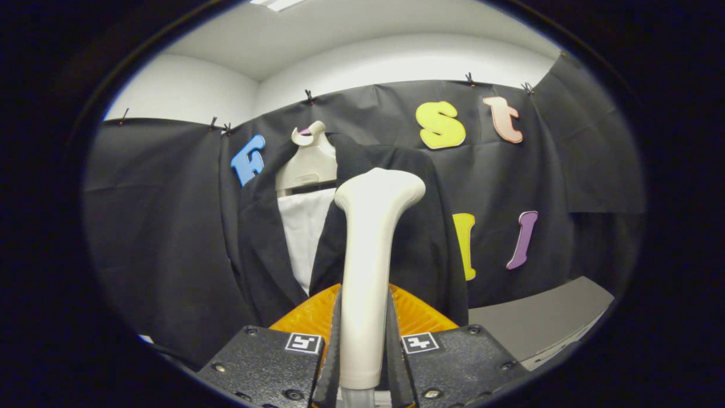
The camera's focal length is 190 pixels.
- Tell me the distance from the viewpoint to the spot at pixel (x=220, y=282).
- 681 millimeters
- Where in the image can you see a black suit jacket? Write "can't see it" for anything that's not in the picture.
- (x=261, y=242)
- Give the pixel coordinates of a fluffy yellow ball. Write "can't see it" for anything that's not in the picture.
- can't see it
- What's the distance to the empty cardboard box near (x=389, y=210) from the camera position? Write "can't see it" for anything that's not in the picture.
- can't see it
